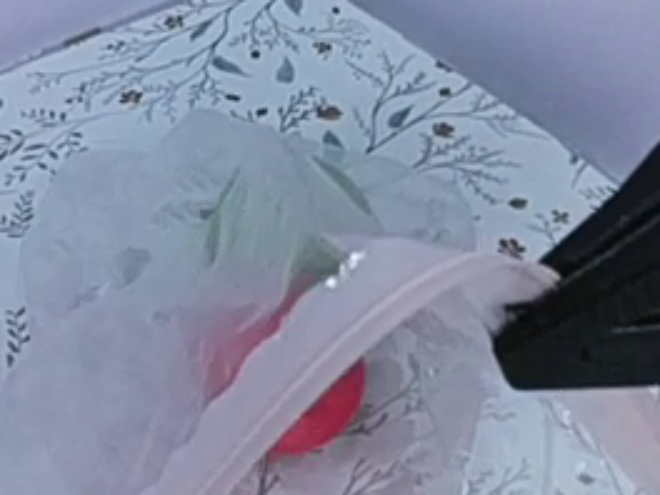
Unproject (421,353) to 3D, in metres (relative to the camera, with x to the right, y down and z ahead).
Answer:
(0.045, 0.052, 0.416)

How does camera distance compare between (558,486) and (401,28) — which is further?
(401,28)

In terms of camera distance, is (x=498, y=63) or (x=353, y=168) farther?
(x=498, y=63)

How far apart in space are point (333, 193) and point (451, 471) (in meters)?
0.182

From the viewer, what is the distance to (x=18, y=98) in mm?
519

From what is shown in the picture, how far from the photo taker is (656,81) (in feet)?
1.750

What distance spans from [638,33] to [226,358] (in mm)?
342

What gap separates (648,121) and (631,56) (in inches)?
1.85

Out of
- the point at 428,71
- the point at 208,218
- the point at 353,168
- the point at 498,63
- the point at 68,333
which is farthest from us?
the point at 498,63

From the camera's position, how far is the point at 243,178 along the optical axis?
487mm

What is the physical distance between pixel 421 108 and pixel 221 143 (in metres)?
0.135

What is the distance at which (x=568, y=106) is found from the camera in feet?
1.955

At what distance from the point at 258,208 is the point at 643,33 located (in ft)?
0.913

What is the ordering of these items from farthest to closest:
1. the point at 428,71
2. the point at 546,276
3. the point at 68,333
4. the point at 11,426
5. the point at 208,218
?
the point at 428,71 > the point at 208,218 > the point at 68,333 > the point at 11,426 > the point at 546,276

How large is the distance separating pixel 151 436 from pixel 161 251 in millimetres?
112

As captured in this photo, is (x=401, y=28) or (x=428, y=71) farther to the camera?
(x=401, y=28)

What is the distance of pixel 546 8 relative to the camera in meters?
0.574

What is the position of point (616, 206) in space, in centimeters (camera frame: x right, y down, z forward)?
(5.0, -0.7, 14.3)

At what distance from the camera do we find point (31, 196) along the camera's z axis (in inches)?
18.24

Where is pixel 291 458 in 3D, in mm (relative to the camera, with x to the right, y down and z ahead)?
(-18, 93, 370)

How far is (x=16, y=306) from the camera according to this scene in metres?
0.411

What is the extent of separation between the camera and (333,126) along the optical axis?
0.528m

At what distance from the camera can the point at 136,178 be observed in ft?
1.572
